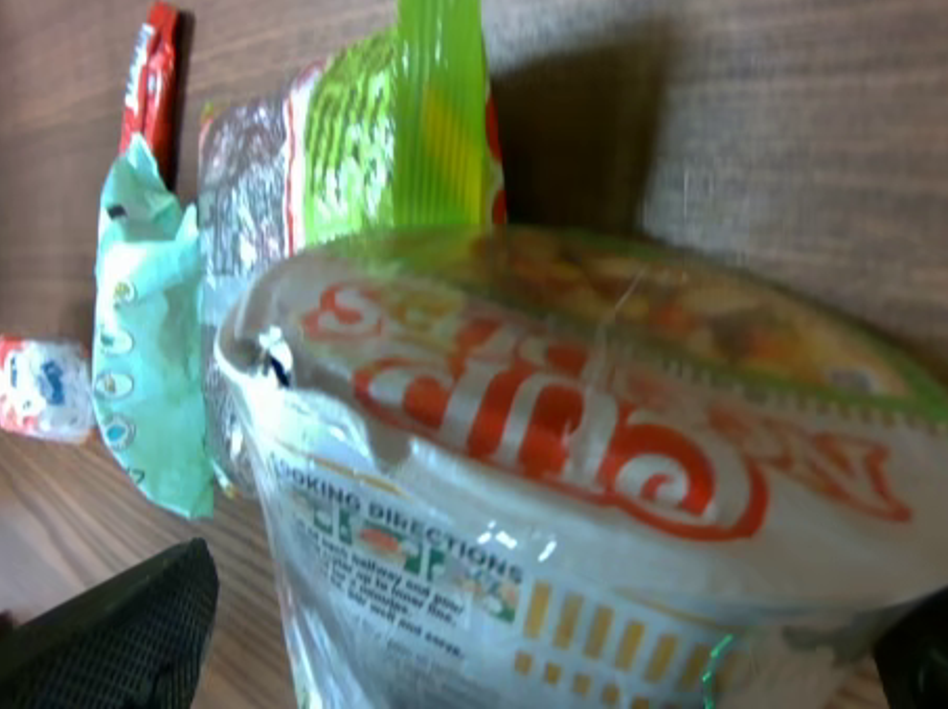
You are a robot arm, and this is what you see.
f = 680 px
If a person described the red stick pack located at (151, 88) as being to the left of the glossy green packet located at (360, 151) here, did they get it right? yes
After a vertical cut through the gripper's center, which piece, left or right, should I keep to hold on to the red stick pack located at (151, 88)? left
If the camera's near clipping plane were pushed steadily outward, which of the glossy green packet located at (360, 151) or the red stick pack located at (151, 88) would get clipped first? the glossy green packet
